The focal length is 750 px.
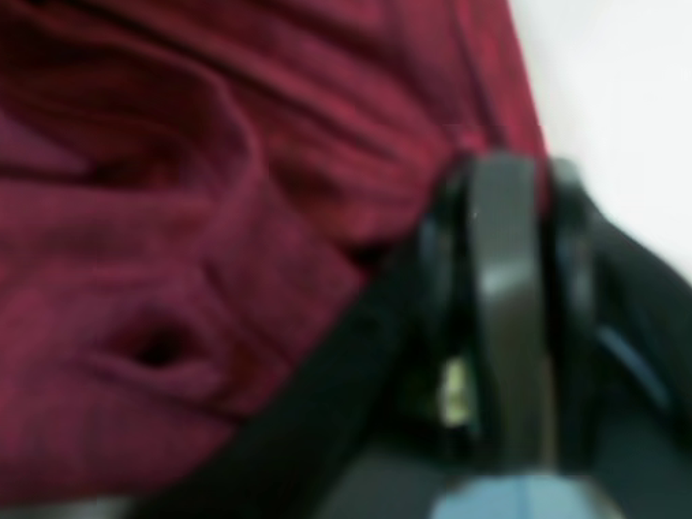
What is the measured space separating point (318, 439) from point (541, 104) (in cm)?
8.5

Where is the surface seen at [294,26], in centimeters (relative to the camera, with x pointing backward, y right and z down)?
(-13.4, -0.8, -4.0)

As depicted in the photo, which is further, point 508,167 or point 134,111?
point 134,111

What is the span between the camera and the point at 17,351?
0.136 meters

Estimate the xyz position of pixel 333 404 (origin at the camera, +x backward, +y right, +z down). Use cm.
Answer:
(-7.5, -0.1, 1.4)

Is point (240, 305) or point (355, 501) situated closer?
point (355, 501)

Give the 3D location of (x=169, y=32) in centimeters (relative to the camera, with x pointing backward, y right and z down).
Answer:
(-13.8, -2.8, -3.8)

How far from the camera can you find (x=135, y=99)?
0.139m

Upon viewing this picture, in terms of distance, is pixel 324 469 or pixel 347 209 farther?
pixel 347 209

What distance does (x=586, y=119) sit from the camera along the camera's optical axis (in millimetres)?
128

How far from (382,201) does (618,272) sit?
0.045 meters

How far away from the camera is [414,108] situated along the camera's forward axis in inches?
4.86

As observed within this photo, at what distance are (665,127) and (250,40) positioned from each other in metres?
0.073

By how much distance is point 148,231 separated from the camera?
13.5 centimetres

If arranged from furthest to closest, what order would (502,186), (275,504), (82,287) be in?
(82,287) → (502,186) → (275,504)

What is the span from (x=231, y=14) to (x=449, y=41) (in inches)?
1.56

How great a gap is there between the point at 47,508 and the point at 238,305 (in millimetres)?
47

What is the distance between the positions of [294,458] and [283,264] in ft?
0.180

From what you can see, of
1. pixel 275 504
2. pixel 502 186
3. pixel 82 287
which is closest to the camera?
pixel 275 504

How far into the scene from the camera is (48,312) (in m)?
0.136

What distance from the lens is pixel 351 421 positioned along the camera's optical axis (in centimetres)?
7.2

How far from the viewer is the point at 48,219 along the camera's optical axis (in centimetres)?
13.9

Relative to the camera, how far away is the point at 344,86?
127 mm
